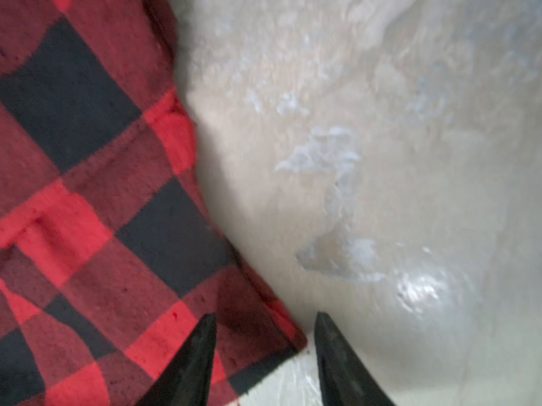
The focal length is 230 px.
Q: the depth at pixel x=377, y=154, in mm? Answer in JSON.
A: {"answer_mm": 86}
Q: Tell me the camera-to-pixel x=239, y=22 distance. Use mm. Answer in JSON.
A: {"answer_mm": 90}
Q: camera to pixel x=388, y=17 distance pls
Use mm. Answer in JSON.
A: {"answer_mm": 80}
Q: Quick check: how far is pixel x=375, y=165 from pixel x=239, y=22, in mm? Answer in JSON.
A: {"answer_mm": 75}
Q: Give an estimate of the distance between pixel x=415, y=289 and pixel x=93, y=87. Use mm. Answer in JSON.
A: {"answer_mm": 142}
